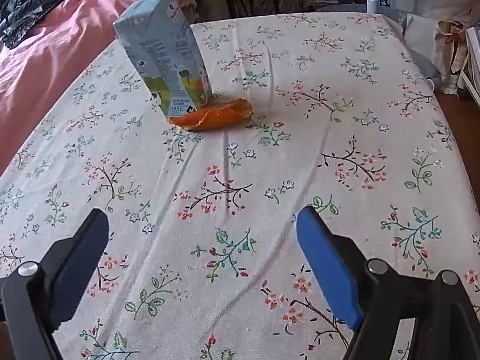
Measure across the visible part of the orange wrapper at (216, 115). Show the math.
Actual size ≈ 7.1 cm
Opposite edges: (178, 127), (251, 106)
Size in the image = √((251 − 178)² + (127 − 106)²) = 76 px
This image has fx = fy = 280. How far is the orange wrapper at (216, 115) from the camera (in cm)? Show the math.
Distance = focal length × actual size ÷ size in the image = 280 × 7.1 ÷ 76 = 26.2 cm
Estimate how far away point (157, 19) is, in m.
0.20
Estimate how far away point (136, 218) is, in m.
0.21
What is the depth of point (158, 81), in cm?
27.0
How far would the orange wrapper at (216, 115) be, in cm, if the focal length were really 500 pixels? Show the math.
Distance = focal length × actual size ÷ size in the image = 500 × 7.1 ÷ 76 = 46.7 cm
